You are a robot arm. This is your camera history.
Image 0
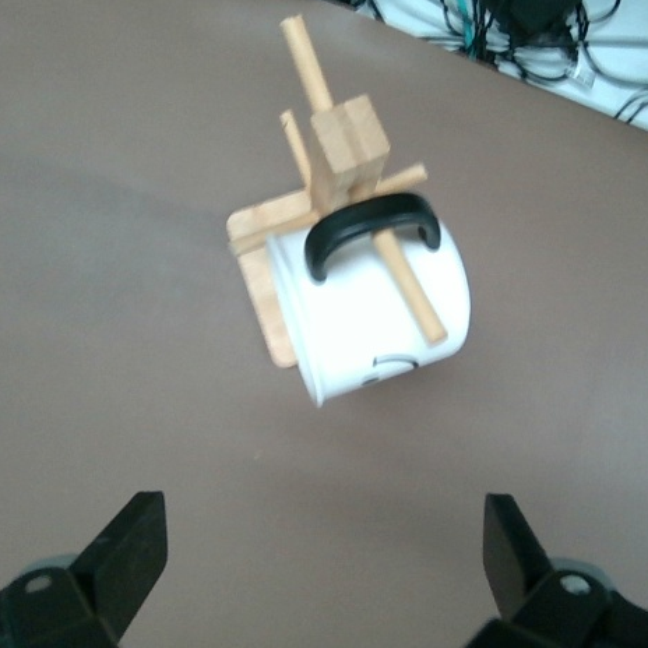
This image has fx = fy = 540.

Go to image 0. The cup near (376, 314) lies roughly 10.8 cm from the fingertips.
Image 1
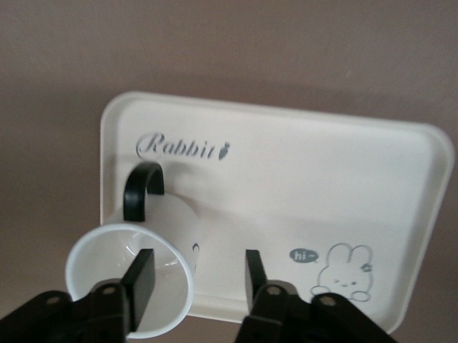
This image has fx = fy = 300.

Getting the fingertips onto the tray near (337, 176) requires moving 12.0 cm right, 4.2 cm up and 10.8 cm forward.
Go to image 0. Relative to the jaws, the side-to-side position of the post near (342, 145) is 0.4 cm right.
